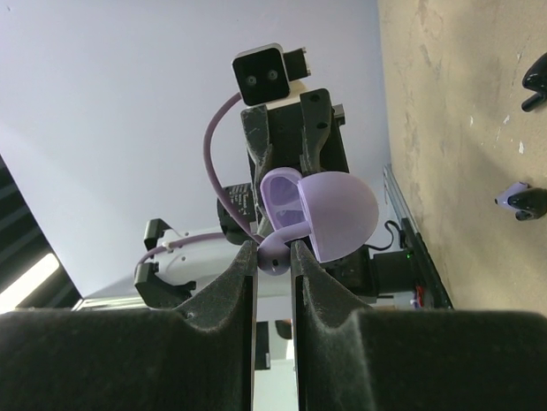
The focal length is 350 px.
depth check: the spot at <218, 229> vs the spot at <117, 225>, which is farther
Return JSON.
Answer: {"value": "spot at <117, 225>"}
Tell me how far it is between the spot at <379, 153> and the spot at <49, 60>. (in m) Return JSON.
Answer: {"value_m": 0.714}
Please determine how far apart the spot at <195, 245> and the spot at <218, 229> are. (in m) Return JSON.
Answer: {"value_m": 0.035}
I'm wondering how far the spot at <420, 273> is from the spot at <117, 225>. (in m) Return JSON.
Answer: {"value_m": 0.747}
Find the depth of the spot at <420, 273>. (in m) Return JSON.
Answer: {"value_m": 0.486}
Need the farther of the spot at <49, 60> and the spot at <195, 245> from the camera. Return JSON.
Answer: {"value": "spot at <49, 60>"}
